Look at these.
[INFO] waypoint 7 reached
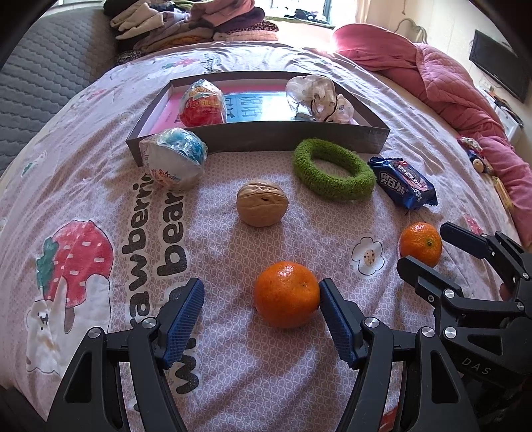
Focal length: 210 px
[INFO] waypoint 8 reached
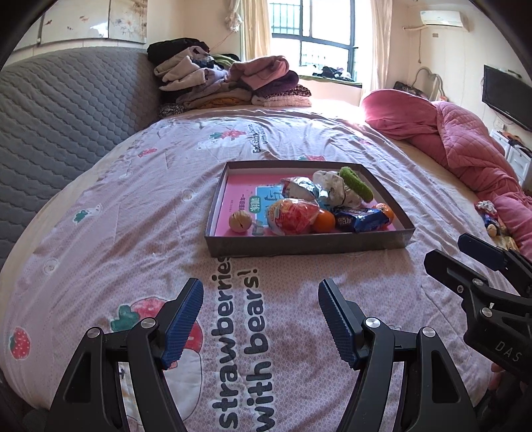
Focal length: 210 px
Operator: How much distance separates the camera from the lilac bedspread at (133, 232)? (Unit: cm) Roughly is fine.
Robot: Roughly 28 cm.
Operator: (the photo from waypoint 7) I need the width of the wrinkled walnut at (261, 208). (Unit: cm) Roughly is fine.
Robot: Roughly 3 cm.
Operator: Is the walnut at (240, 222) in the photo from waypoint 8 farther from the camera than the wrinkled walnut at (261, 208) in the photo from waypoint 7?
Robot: Yep.
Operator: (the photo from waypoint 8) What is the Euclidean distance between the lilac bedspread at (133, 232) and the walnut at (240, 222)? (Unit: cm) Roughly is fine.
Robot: Roughly 18 cm.
